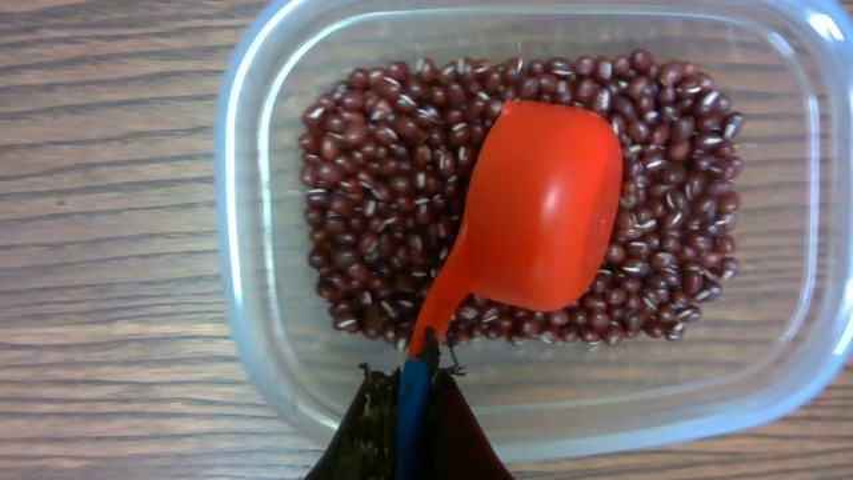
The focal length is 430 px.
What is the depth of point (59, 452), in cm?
16.3
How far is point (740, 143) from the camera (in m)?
0.181
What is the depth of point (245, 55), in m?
0.159
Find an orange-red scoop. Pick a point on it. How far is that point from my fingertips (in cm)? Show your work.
Where the fingertips would meet: at (422, 397), depth ≈ 9.5 cm
Orange-red scoop: at (525, 258), depth ≈ 11.0 cm
Forward = object depth − fingertip depth = 11.0 − 9.5 = 1.5 cm
Right of the fingertips ≈ 2.6 cm
Down from the fingertips ≈ -3.0 cm
Distance = √(forward² + right² + down²) = √(1.5² + 2.6² + (-3.0)²) = 4.2 cm
